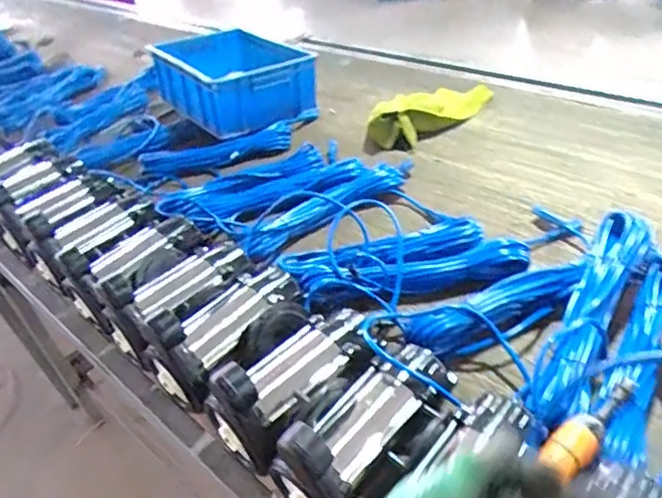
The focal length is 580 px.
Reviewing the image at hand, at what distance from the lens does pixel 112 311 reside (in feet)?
2.873

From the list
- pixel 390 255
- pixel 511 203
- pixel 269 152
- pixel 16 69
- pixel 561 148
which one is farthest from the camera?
pixel 16 69

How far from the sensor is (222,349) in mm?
816

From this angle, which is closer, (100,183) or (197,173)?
(100,183)

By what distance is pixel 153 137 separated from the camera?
1515 mm

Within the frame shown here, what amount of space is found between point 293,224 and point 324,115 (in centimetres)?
53.1

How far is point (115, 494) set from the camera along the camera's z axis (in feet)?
5.898

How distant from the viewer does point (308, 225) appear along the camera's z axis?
3.636ft

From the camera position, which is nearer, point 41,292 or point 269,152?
point 41,292

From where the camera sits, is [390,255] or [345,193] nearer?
[390,255]

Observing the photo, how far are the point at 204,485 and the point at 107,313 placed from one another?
967 millimetres

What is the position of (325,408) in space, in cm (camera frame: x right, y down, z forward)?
(-0.7, 19.0, 68.7)

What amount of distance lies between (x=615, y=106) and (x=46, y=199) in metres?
1.260

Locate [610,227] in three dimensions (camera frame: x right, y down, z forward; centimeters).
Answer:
(40.9, -3.2, 84.4)

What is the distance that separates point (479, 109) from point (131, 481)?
58.31 inches

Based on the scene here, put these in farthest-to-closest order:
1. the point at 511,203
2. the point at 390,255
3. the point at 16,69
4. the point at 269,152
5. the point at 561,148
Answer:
the point at 16,69, the point at 269,152, the point at 561,148, the point at 511,203, the point at 390,255

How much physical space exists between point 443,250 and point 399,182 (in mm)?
256

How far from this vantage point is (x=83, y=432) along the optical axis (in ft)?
6.322

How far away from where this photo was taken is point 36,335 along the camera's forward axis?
6.068 feet

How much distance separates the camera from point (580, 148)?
120.1cm

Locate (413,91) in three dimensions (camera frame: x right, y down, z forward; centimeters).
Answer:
(20.8, -39.4, 144.4)

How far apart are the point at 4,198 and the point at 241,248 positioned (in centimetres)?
53.8

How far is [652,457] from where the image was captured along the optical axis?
0.676 metres
